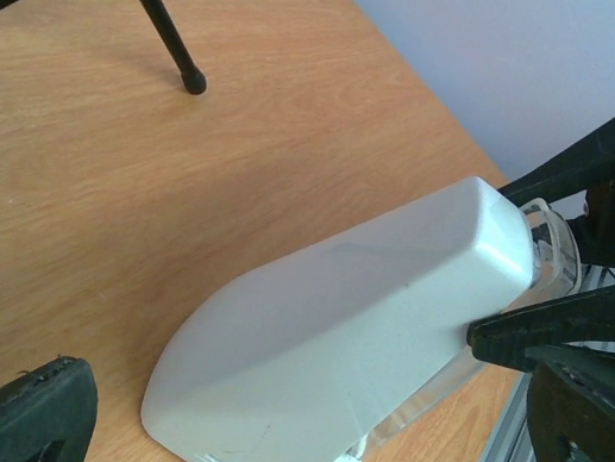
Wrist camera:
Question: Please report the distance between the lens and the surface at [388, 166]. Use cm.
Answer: Its depth is about 50.7 centimetres.

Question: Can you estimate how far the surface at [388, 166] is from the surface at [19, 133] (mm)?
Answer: It's about 346 millimetres.

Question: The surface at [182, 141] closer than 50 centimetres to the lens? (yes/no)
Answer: Yes

